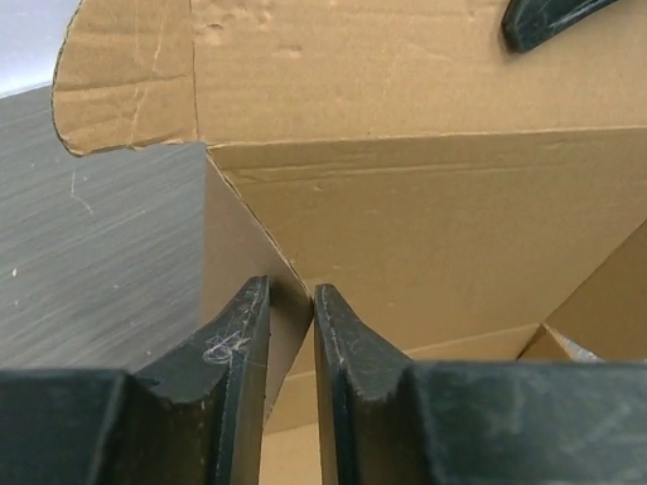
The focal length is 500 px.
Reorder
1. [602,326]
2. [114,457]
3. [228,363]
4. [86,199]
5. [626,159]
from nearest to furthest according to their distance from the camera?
[114,457]
[228,363]
[626,159]
[602,326]
[86,199]

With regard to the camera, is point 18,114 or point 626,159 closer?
point 626,159

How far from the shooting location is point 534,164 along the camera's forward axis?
20.8cm

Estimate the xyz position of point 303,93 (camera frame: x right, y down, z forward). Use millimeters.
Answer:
(-6, -47, 153)

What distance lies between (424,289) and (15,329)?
0.919ft

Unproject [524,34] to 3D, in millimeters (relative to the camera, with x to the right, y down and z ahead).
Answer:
(68, -70, 168)

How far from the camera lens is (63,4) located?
1.603 feet

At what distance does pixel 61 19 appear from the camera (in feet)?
1.629

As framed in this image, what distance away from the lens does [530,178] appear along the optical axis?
0.702 feet

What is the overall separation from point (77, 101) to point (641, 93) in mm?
210

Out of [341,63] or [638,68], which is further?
[638,68]

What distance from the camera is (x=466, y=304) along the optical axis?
0.288m

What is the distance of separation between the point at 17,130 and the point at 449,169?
0.437 m

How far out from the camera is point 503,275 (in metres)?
0.276

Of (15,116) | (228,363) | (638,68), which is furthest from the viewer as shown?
(15,116)

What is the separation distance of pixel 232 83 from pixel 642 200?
0.226 meters

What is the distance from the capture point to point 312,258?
20.7 centimetres

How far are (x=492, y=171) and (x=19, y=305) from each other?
1.084 feet

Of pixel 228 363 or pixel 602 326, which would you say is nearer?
pixel 228 363

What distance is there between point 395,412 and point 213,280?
147mm

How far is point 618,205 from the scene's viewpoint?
25.6 centimetres

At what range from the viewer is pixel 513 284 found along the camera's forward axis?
0.288 metres

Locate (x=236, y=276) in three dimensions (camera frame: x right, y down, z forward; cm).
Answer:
(-2.9, 1.1, 16.4)
